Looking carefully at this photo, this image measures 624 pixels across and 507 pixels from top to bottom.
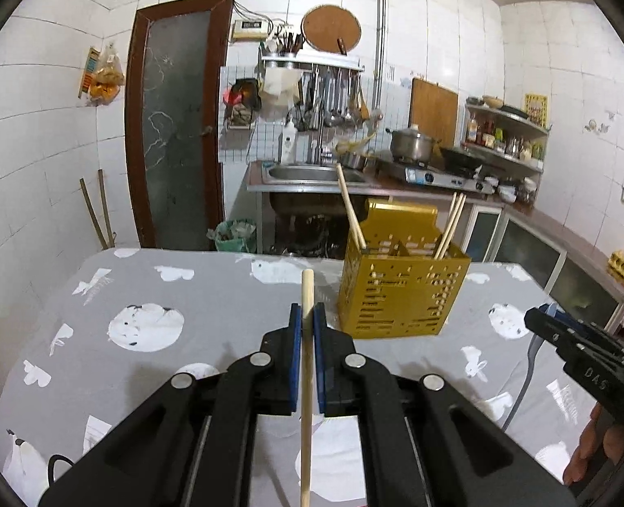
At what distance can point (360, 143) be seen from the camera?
4.725ft

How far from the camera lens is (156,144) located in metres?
1.229

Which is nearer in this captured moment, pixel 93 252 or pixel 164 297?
pixel 164 297

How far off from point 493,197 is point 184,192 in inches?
78.60

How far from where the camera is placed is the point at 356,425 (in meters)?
0.214

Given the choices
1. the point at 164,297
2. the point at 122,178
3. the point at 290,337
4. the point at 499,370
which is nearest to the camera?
the point at 290,337

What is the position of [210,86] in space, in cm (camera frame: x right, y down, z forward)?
(-57.9, -95.9, 112.9)

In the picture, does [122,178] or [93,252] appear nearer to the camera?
[93,252]

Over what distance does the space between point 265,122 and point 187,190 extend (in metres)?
0.644

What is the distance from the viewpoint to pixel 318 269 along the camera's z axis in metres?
0.442

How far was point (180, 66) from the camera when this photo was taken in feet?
3.353

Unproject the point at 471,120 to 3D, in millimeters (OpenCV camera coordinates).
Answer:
(1264, -1039, 1487)

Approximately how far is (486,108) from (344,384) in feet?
6.879

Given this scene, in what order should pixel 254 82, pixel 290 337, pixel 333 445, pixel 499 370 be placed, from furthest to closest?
pixel 254 82, pixel 499 370, pixel 333 445, pixel 290 337

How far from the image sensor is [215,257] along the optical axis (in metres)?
0.454

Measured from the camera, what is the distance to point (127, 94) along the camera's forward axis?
0.996 meters

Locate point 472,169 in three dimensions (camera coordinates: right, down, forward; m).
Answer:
(1.002, -0.520, 1.282)

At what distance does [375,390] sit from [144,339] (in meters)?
0.324

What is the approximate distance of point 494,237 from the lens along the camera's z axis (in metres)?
1.354

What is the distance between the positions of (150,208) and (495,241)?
229.9 cm

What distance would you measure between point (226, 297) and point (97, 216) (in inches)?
60.04

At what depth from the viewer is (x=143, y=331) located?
27.9 centimetres

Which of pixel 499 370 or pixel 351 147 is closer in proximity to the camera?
pixel 499 370
